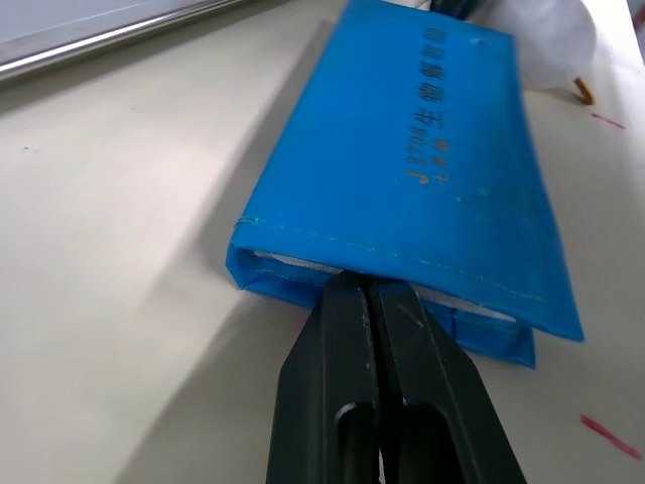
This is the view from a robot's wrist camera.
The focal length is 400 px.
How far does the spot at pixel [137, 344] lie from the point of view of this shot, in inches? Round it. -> 3 inches
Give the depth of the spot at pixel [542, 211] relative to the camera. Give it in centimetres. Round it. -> 11 centimetres
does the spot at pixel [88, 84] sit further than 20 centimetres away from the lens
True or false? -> False
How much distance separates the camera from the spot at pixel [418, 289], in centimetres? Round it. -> 9 centimetres
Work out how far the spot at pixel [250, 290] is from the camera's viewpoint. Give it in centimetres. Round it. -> 10 centimetres
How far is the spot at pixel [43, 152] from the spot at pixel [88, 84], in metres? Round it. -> 0.04 metres
